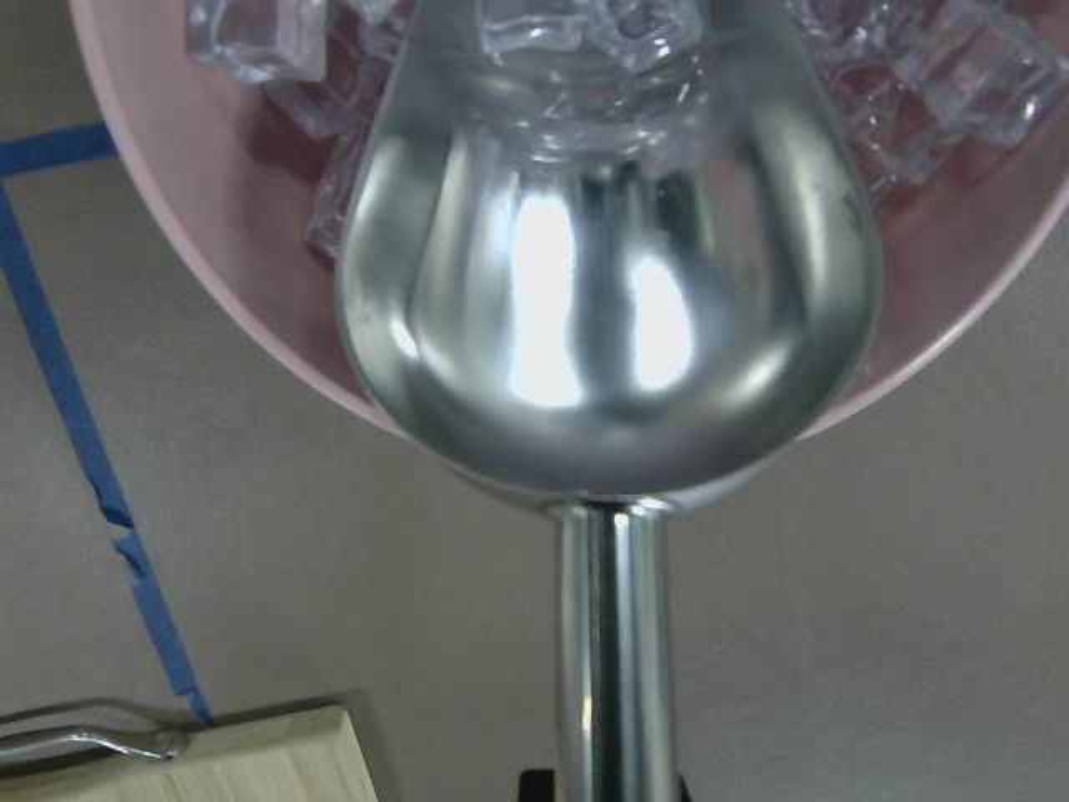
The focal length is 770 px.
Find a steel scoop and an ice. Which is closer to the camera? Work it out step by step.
Steel scoop: at (607, 299), depth ≈ 12.9 cm
Ice: at (258, 40), depth ≈ 16.6 cm
Comparison: 12.9 < 16.6
Closer: steel scoop
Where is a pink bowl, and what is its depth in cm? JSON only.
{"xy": [224, 171], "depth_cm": 17.0}
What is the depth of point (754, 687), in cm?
31.1
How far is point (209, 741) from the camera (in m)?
0.30
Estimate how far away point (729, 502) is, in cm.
28.4
